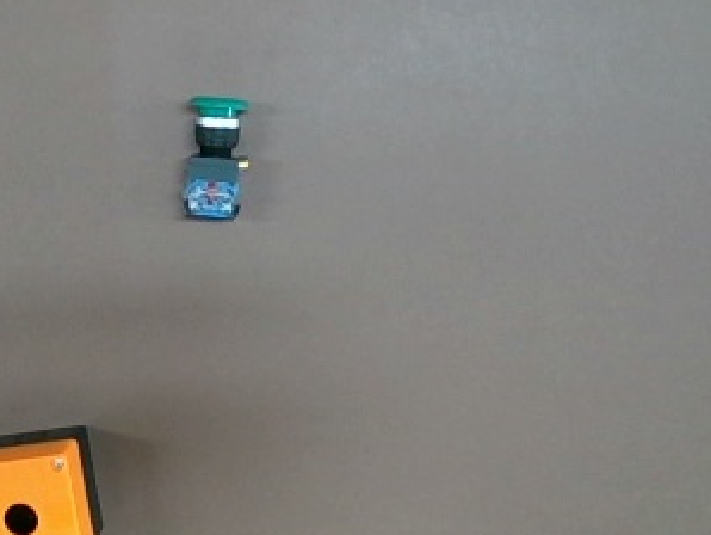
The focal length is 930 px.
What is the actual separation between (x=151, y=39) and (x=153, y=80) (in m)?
0.027

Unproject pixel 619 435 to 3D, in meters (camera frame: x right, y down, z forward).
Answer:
(0.181, 0.116, 0.664)

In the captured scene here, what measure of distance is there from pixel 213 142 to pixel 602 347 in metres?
0.299

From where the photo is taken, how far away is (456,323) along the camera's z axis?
64.4 cm

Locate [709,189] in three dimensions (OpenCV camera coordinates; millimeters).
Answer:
(236, -53, 642)

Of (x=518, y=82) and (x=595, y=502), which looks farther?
(x=595, y=502)

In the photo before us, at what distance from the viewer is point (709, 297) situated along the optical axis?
2.144 ft

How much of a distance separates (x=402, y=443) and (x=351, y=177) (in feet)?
0.616

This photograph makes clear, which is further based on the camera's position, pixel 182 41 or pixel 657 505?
pixel 657 505

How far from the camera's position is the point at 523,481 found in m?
0.664

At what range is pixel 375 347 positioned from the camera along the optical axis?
643mm

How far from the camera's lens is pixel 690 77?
2.066 feet

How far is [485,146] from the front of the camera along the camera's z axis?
62.7 centimetres

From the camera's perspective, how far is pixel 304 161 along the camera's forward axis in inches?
24.41

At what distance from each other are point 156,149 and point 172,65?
57mm

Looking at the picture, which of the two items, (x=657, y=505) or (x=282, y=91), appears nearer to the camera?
(x=282, y=91)

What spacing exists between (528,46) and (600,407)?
9.89 inches

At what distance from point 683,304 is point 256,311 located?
0.954 feet

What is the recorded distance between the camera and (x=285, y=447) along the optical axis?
650mm

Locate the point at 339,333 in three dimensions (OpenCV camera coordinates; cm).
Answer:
(-1.2, 4.4, 64.0)

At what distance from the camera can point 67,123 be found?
0.605 metres
